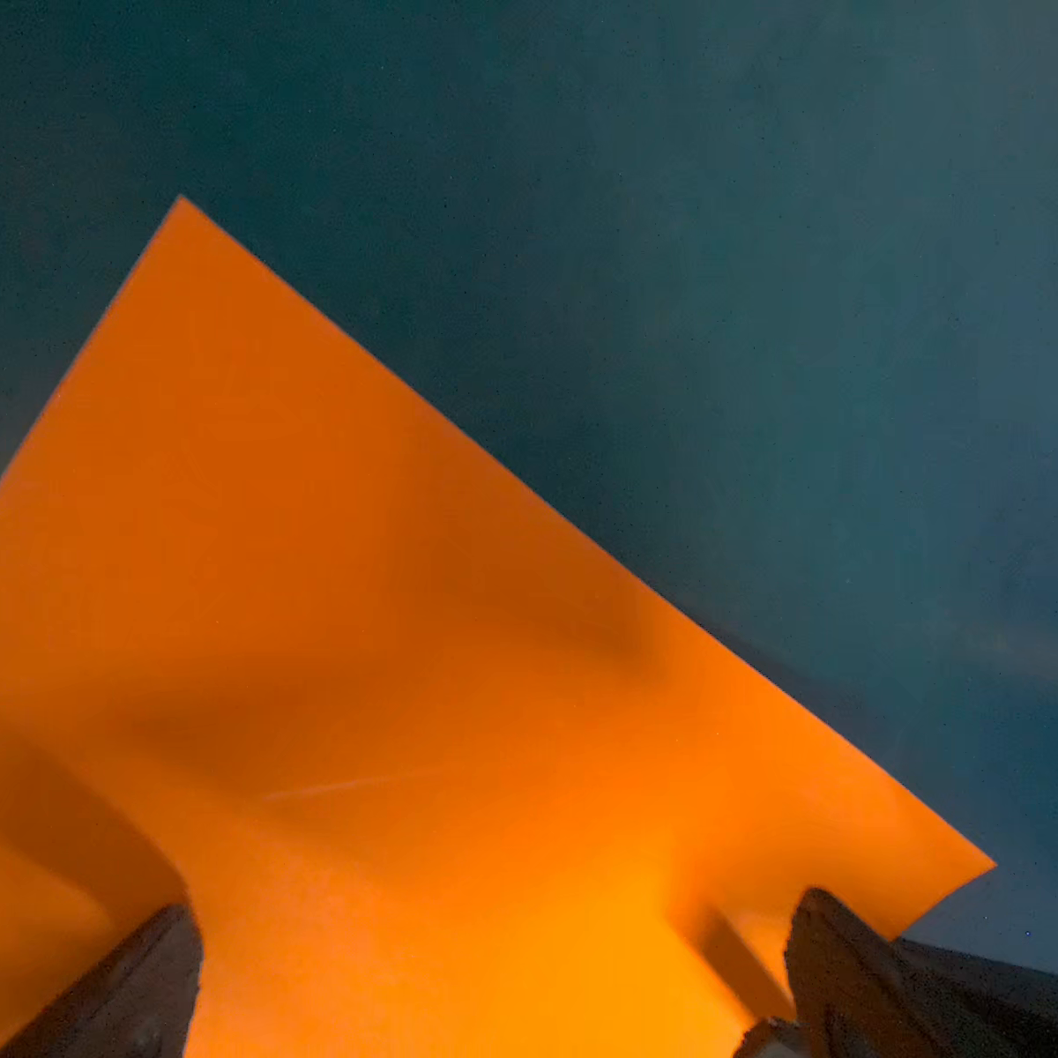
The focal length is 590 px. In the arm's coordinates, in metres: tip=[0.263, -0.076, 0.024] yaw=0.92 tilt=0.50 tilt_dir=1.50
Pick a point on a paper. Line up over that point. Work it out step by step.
Paper: at (339, 642)
Spot straight below the gripper: (444, 844)
Gap right in the image: about -0.017 m
Gap up in the image: about 0.039 m
Image right, in the arm's axes = (cos(yaw), sin(yaw)) = (cos(0.92), sin(0.92)) = (0.606, 0.796)
Image up, in the arm's axes = (-sin(yaw), cos(yaw)) = (-0.796, 0.606)
Move = gap right * image right + gap up * image up = -0.017 * (0.606, 0.796) + 0.039 * (-0.796, 0.606) = (-0.041, 0.010) m
Target = tip + move = (0.263, -0.076) + (-0.041, 0.010) = (0.222, -0.066) m
Distance to move = sqrt((-0.041)^2 + 0.010^2) = 0.042 m
Already lined up (within 0.02 m)? 0.042 >= 0.02, so no
